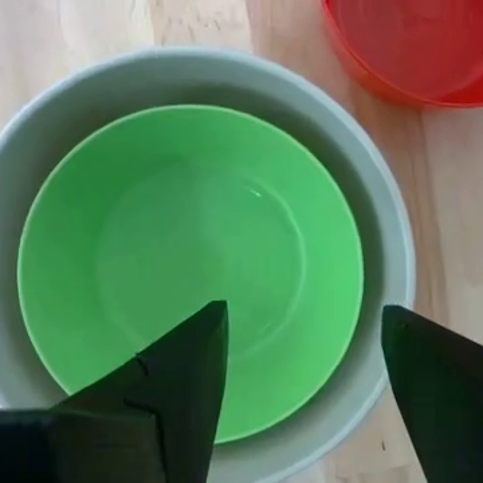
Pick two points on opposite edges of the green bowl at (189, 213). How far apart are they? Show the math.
True span ≈ 11.6 cm
Opposite edges: (29, 211), (357, 319)
Span in pixels = √((357 − 29)² + (319 − 211)²) = 345 px
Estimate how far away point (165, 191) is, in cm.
19.4
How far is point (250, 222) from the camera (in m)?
0.198
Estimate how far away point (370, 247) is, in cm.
15.9
